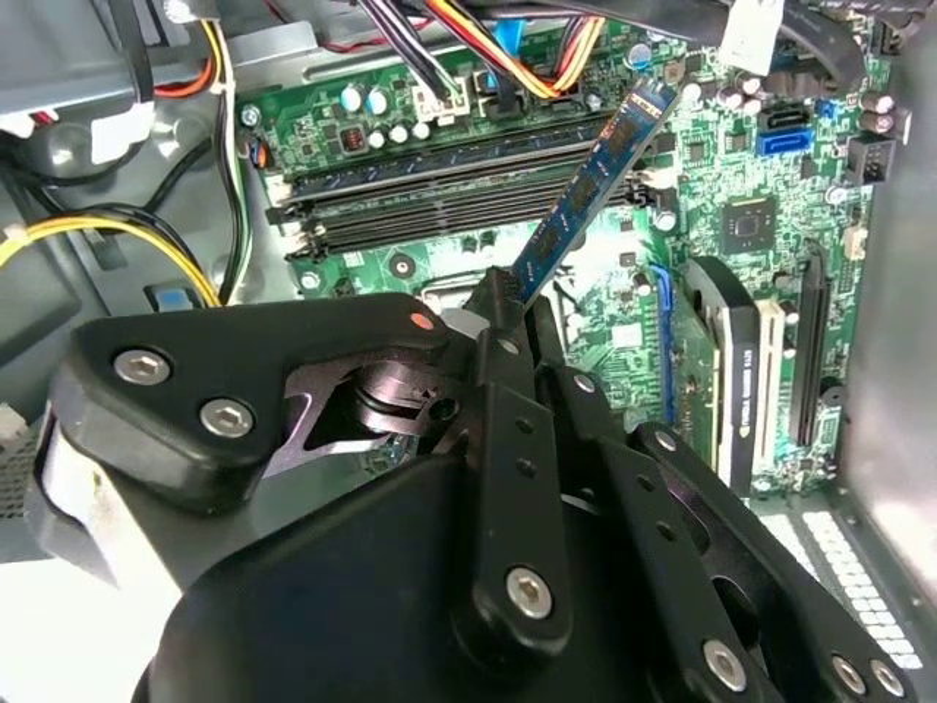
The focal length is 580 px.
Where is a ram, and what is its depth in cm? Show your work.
Pixel: (592, 185)
Opposite edges: (520, 284), (663, 84)
Span in pixels = √((663 - 520)² + (284 - 84)²) = 246 px
Physical span ≈ 6.2 cm
Distance from the camera = focal length × physical span / span in pixels = 580 × 6.2 / 246 = 14.6 cm
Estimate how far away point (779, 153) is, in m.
0.217
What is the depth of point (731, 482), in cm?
21.9
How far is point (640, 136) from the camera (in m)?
0.144
